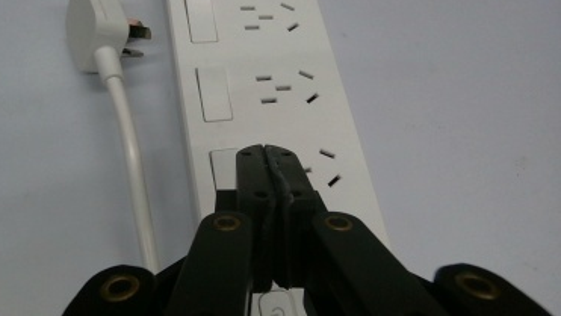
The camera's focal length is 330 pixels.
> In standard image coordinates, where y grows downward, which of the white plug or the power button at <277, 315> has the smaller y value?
The white plug
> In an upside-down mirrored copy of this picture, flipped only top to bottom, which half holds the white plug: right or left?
Left
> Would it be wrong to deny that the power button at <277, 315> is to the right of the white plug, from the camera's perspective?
Yes
